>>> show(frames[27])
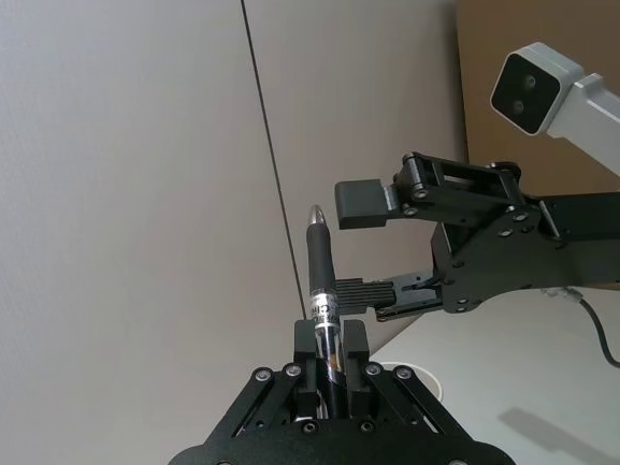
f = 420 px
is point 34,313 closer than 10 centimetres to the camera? no
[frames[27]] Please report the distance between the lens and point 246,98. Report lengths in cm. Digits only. 44.1
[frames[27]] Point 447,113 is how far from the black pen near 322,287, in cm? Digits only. 65.0
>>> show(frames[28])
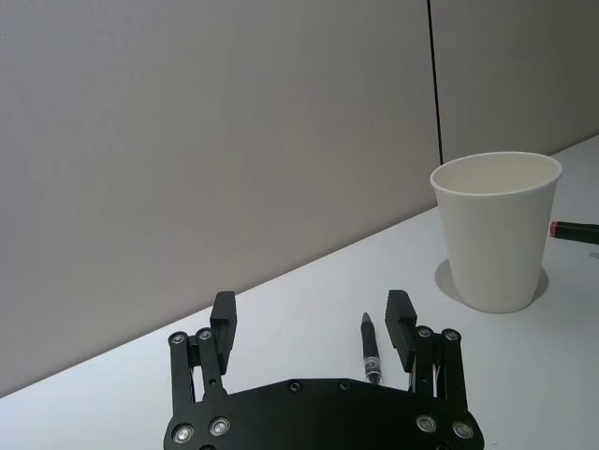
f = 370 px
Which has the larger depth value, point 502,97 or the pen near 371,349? point 502,97
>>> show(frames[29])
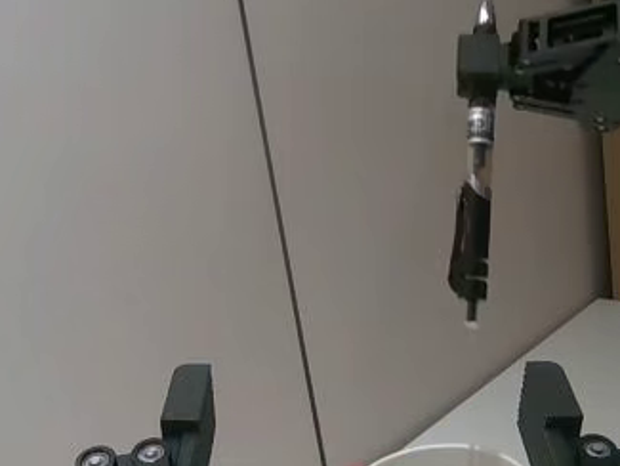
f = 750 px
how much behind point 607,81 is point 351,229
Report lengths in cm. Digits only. 24.3
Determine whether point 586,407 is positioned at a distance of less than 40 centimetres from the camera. no
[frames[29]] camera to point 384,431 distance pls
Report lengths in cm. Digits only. 58.4
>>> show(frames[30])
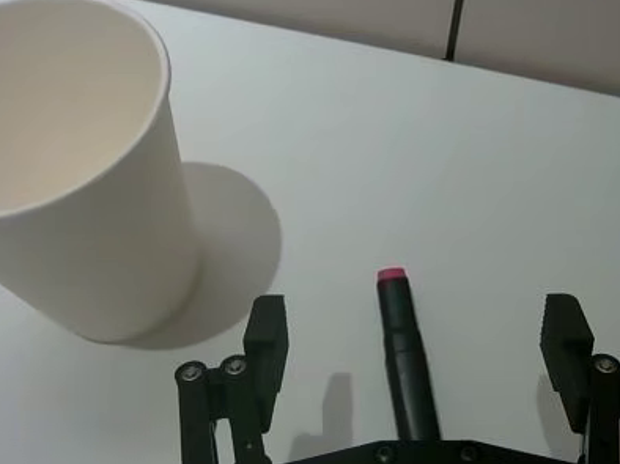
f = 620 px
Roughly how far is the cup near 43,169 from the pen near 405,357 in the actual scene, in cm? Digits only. 15.0
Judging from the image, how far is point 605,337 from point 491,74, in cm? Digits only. 15.7
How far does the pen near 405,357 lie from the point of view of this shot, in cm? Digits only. 23.8
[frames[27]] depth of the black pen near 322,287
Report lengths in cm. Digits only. 17.5
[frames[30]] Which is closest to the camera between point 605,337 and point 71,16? point 71,16
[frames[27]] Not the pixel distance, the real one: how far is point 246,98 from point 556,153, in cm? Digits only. 49.0
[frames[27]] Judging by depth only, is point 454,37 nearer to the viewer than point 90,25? no
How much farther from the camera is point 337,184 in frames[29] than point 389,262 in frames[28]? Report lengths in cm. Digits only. 12.4
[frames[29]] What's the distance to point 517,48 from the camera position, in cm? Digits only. 30.2
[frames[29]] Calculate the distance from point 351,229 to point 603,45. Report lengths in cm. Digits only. 28.6
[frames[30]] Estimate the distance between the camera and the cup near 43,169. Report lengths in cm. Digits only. 23.2
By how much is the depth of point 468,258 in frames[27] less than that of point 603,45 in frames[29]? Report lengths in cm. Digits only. 10.0
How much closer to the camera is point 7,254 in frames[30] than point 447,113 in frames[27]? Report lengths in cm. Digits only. 56.0
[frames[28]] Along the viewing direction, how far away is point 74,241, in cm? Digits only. 33.9
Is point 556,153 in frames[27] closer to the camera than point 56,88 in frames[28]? no
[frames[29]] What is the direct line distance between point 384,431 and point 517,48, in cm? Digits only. 36.5
